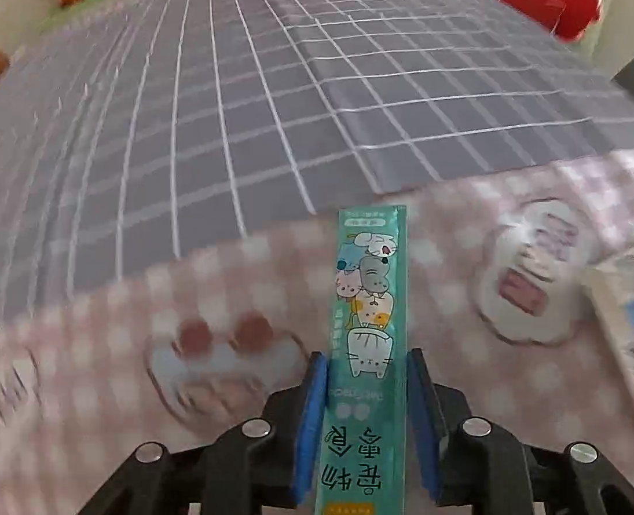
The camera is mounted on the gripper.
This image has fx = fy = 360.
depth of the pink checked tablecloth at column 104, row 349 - 14.6 centimetres
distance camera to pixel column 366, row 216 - 14.1 centimetres
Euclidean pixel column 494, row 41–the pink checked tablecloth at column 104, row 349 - 41.7 centimetres
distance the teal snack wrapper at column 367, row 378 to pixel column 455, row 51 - 30.1 centimetres
